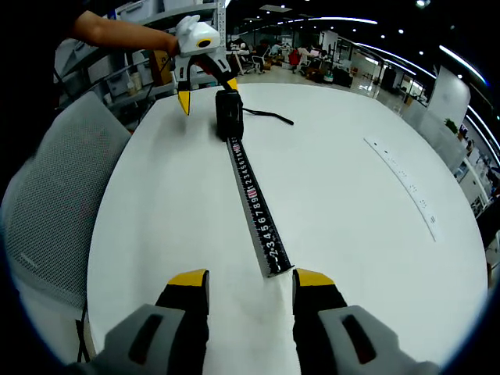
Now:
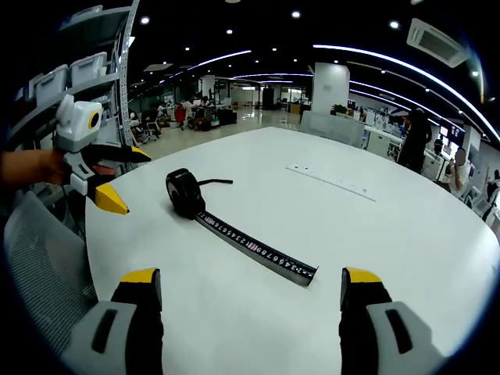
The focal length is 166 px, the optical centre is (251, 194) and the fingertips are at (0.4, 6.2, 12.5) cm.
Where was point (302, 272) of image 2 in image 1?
[274, 257]
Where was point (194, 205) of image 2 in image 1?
[231, 127]
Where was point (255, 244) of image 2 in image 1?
[255, 192]
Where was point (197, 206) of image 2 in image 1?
[234, 130]
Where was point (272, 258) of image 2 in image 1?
[258, 217]
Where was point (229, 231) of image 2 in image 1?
[244, 165]
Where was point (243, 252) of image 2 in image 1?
[239, 194]
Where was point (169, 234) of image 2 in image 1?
[195, 147]
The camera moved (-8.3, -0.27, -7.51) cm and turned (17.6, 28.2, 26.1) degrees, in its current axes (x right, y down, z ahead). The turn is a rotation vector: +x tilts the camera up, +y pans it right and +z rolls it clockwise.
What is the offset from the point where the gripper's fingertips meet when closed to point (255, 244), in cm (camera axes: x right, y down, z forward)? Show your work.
Same point in image 1: (255, 192)
Lens distortion: small
Corrected for the turn = (255, 192) rotated by (-17.6, -28.2, -26.1) degrees = (179, 266)
Parallax in x = 179 - 255 = -76 px
Pixels from centre = 179 - 251 = -72 px
Depth = (focal length * move right - pixels from centre * move ahead) / parallax = (166 * (-8.3) - (-72) * (-7.51)) / (-76) = (-1377.8 - 540.72) / (-76) = -1918.52 / (-76) = 25.2 cm
Right of the camera ~ 0.5 cm
Down from the camera ~ 7.9 cm
Offset = (right, down, depth) - fingertips = (0.5, 7.9, 25.2) - (0.4, 6.2, 12.5) = (0.1, 1.7, 12.7) cm
Between the fingers? no
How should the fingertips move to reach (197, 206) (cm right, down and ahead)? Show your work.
Same point in image 1: (234, 130)
Lens distortion: small
Corrected for the turn = (234, 130) rotated by (-17.6, -28.2, -26.1) degrees = (124, 212)
Parallax in x = 124 - 197 = -73 px
Pixels from centre = 124 - 251 = -127 px
Depth = (focal length * move right - pixels from centre * move ahead) / parallax = (166 * (-8.3) - (-127) * (-7.51)) / (-73) = (-1377.8 - 953.77) / (-73) = -2331.57 / (-73) = 31.9 cm
Right of the camera ~ -10.9 cm
Down from the camera ~ 2.4 cm
Offset = (right, down, depth) - fingertips = (-10.9, 2.4, 31.9) - (0.4, 6.2, 12.5) = (-11.3, -3.8, 19.4) cm
Between the fingers? no
